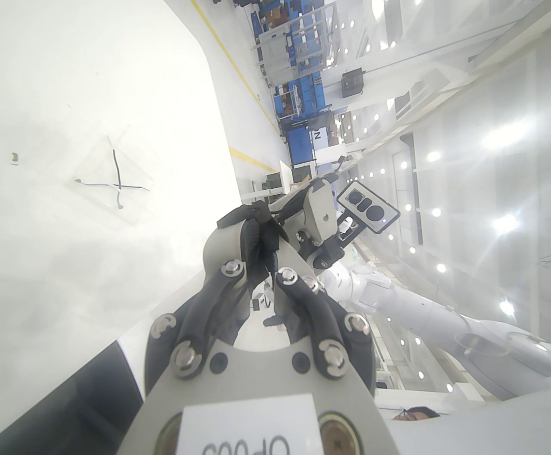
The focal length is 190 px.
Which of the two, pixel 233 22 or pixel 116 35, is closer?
pixel 116 35

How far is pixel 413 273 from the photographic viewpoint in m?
5.472

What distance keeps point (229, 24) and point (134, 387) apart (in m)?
4.172

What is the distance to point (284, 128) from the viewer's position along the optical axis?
5822 mm

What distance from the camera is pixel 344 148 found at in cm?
616.1

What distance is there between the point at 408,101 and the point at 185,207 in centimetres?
659.5

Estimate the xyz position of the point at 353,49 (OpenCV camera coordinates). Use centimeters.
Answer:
(224.9, -448.5, 488.5)

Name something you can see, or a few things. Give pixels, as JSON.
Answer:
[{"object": "clear plastic bag", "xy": [133, 171]}]

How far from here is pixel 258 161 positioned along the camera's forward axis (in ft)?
10.571

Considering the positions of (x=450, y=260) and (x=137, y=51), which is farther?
(x=450, y=260)

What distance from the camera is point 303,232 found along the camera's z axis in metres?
0.161

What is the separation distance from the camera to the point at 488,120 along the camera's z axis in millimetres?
3673

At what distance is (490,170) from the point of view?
366.5cm

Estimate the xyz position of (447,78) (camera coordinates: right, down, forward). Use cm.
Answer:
(382.1, -307.4, 400.2)

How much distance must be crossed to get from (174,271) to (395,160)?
7047 millimetres

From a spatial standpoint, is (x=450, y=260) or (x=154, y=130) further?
(x=450, y=260)

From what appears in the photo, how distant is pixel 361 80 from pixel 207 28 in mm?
4081

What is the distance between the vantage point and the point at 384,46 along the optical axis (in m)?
4.731
